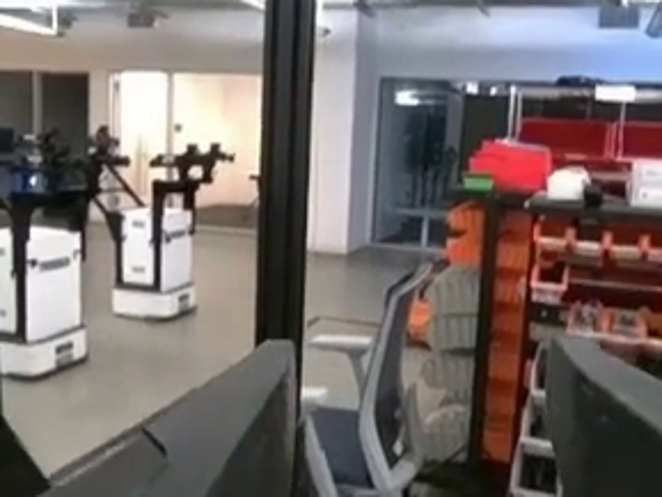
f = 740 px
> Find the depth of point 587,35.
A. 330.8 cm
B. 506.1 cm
B
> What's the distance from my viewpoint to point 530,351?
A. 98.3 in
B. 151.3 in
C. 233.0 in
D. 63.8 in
A
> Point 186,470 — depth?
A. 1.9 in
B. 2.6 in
B
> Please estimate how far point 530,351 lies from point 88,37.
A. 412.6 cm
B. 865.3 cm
A
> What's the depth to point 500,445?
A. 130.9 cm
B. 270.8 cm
B
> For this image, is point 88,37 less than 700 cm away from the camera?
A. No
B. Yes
B
